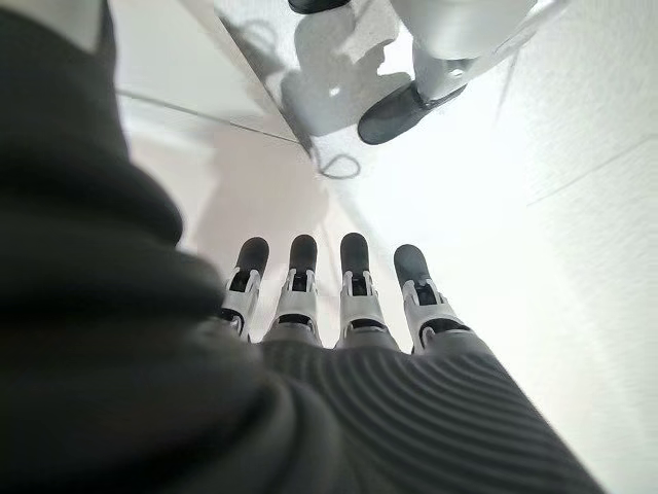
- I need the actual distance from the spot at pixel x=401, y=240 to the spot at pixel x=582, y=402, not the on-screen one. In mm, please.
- 413 mm.
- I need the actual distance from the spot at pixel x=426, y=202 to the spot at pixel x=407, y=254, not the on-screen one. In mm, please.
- 404 mm.
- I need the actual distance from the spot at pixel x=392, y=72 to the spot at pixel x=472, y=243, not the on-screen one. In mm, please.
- 294 mm.
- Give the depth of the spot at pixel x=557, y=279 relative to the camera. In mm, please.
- 477 mm.
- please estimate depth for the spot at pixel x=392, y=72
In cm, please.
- 45.9 cm.
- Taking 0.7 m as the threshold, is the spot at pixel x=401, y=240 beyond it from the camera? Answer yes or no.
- No.
